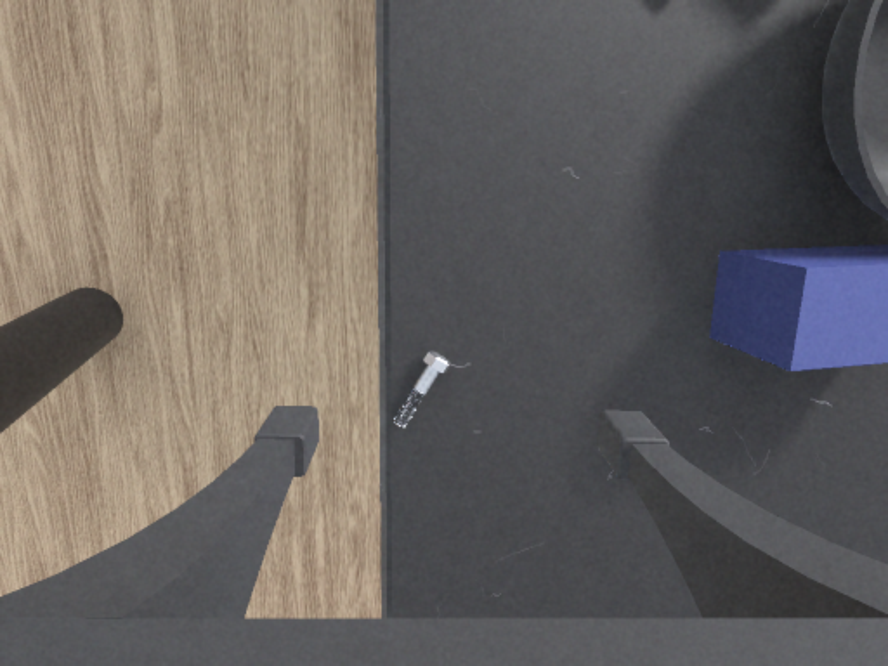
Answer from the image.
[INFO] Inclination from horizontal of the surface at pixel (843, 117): 76 deg
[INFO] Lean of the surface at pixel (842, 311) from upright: 90 deg
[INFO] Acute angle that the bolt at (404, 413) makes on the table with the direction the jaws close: 59 deg
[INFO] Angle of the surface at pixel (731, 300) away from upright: 0 deg
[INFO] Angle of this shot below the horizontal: 71 deg
